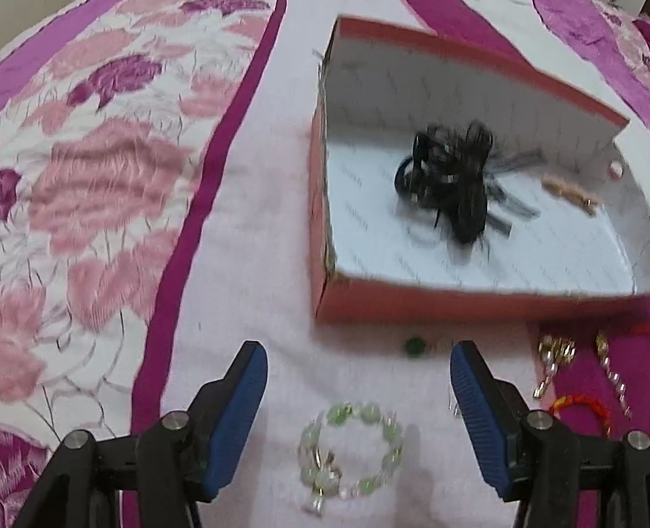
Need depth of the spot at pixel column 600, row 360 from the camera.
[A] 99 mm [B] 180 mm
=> B
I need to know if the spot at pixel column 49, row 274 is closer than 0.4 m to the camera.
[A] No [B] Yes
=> B
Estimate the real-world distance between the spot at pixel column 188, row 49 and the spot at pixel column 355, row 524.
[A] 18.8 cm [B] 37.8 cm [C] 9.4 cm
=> B
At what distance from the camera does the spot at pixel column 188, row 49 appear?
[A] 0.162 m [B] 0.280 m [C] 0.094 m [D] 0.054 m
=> B
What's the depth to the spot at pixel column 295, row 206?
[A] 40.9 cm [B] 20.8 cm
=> B
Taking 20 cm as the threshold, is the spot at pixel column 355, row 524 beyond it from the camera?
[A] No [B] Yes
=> A
